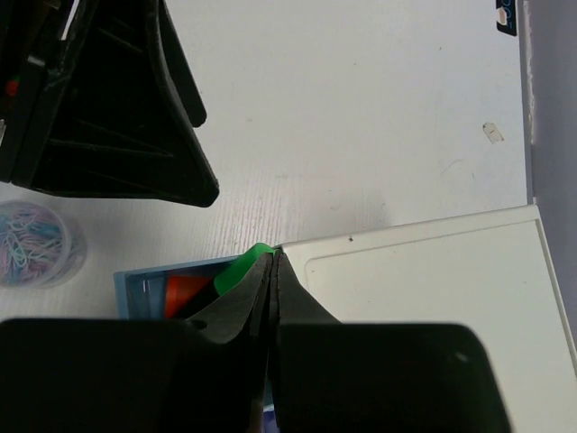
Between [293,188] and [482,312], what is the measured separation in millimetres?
204

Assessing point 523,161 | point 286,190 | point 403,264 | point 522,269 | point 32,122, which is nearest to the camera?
point 32,122

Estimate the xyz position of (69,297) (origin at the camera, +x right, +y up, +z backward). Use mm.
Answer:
(-175, -60, -280)

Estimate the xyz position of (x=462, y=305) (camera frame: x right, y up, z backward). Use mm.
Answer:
(96, -46, -194)

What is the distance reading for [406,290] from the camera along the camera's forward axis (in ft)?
0.61

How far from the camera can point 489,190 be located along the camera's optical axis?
42.3 cm

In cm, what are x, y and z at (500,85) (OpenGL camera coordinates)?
(27.9, 18.0, -46.0)

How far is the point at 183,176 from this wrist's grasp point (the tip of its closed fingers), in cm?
5.5

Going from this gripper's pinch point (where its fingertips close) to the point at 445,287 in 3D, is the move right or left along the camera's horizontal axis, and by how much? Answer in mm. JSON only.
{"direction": "right", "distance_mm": 92}

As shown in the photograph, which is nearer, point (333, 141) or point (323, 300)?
point (323, 300)

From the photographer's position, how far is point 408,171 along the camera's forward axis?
1.289 ft

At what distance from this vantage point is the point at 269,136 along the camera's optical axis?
35.2cm

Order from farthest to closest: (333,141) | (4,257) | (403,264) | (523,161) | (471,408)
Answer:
(523,161)
(333,141)
(4,257)
(403,264)
(471,408)

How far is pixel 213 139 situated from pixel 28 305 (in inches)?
8.04

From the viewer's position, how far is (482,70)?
0.46 metres

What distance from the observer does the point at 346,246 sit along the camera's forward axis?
0.592 ft

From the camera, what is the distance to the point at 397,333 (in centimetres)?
3.3

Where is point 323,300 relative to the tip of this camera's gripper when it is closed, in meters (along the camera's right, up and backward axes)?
(0.023, -0.022, -0.022)

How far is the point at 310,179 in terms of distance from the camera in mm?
357

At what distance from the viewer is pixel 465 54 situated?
45.0cm

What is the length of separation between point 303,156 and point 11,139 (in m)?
0.27

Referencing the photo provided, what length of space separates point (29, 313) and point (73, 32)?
255 mm

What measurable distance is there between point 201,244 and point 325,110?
0.629 feet

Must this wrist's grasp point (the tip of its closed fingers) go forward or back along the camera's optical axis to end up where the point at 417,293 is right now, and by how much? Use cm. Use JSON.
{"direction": "forward", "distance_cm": 3.8}

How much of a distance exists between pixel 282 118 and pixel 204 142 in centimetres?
8.4

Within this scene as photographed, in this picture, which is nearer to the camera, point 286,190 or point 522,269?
point 522,269

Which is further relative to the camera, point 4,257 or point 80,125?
point 4,257
